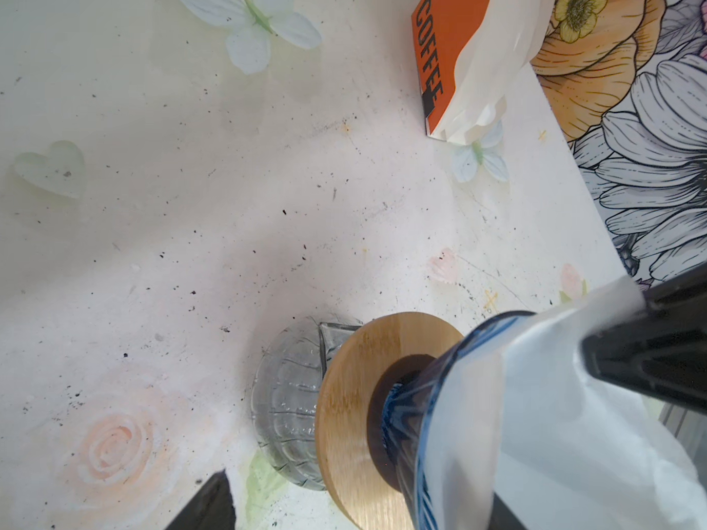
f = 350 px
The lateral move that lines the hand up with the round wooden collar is 1.0 inches right.
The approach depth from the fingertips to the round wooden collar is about 3.1 inches.
